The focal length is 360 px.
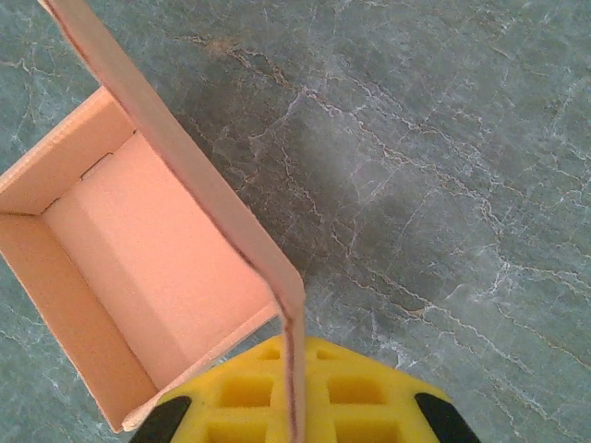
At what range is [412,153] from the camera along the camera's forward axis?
7.71 inches

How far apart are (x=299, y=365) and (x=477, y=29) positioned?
0.646 ft

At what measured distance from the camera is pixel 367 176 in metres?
0.201

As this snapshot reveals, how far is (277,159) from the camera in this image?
0.699ft

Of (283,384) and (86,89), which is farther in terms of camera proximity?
(86,89)

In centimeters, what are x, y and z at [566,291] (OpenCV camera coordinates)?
(13.4, 3.7, 17.9)

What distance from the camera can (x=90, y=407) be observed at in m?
0.242

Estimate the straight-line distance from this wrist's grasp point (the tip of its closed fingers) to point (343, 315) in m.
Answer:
0.115

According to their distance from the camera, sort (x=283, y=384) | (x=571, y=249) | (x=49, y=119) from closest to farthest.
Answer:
(x=283, y=384), (x=571, y=249), (x=49, y=119)

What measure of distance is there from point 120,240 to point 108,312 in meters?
0.045

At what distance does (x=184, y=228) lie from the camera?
0.219 m

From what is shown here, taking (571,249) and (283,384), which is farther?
(571,249)

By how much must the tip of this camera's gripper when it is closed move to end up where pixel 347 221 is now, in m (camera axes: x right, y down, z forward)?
(0.027, -0.034, 0.110)

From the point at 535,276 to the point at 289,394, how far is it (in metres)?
0.170

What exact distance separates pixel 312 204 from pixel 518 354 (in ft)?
0.438

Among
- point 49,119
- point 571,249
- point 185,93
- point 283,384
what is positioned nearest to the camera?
point 283,384

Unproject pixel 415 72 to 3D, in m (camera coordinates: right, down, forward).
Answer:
(0.063, -0.080, 0.196)

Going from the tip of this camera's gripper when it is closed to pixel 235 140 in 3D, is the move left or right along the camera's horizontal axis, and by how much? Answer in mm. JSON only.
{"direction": "left", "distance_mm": 39}

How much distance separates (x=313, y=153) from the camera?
0.208m

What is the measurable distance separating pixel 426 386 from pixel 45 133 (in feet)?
0.943

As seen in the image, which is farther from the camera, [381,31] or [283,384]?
[381,31]

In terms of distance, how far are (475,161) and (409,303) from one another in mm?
83

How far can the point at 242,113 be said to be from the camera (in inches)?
8.58

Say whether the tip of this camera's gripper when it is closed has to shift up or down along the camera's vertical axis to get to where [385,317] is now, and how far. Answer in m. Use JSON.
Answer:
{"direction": "down", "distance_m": 0.020}

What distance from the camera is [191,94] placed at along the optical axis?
22.6 cm

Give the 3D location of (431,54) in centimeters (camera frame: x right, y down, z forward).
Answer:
(7.2, -8.8, 19.4)

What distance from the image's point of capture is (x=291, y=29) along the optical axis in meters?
0.211
